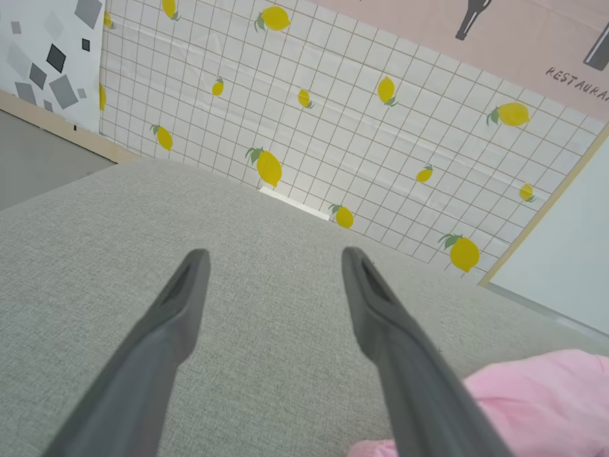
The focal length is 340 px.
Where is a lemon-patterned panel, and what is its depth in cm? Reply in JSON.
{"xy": [345, 117], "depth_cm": 84.4}
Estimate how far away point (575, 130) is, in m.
0.717
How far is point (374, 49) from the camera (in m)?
0.762
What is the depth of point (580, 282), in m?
1.003
